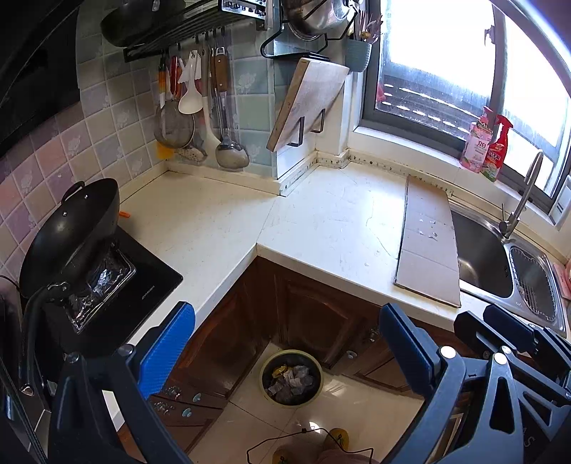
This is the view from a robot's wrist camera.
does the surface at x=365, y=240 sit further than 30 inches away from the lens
No.
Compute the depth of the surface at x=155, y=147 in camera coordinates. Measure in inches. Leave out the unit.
26.8
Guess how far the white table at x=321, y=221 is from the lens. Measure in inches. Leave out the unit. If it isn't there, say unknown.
20.6
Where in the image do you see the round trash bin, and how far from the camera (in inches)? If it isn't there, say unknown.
x=292, y=378, 30.8 inches
